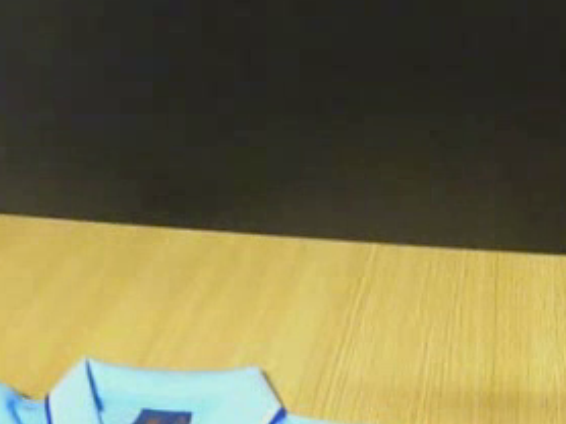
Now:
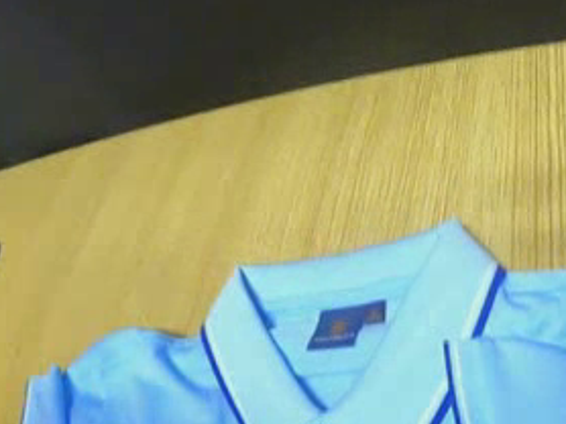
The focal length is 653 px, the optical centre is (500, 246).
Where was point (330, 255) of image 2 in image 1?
[158, 368]
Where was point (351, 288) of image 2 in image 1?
[168, 397]
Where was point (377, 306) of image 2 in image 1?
[185, 415]
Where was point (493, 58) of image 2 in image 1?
[327, 243]
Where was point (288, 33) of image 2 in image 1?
[177, 181]
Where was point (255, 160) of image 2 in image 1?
[120, 275]
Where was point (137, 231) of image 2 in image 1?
[11, 303]
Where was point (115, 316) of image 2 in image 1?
out of view
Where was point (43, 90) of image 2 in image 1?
out of view
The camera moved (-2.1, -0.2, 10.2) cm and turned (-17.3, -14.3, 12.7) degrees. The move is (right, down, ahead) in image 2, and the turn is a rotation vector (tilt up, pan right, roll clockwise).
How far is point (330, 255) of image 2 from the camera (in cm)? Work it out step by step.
In image 1: (158, 368)
Lens distortion: too large to triangulate
Depth ≈ 34.5 cm
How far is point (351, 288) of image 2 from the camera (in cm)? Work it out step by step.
In image 1: (168, 397)
Lens distortion: too large to triangulate
Depth ≈ 31.8 cm
